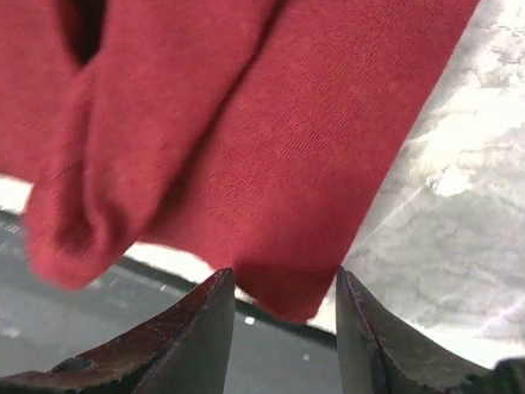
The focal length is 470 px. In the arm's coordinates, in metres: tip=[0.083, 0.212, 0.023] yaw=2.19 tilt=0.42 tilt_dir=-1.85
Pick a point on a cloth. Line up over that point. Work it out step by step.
Cloth: at (212, 100)
Where the gripper would land: (287, 273)
Gap right in the picture: about -0.018 m
Gap up in the picture: about 0.058 m
Picture right, in the arm's axes = (cos(yaw), sin(yaw)) = (cos(2.19), sin(2.19)) = (-0.580, 0.814)
Picture up, in the arm's axes = (-sin(yaw), cos(yaw)) = (-0.814, -0.580)
Move = gap right * picture right + gap up * picture up = -0.018 * (-0.580, 0.814) + 0.058 * (-0.814, -0.580) = (-0.037, -0.048) m
Target = tip + move = (0.083, 0.212) + (-0.037, -0.048) = (0.046, 0.164) m
Distance to move = sqrt((-0.037)^2 + (-0.048)^2) = 0.061 m
Lined up before moving (within 0.02 m)? 0.061 >= 0.02, so no
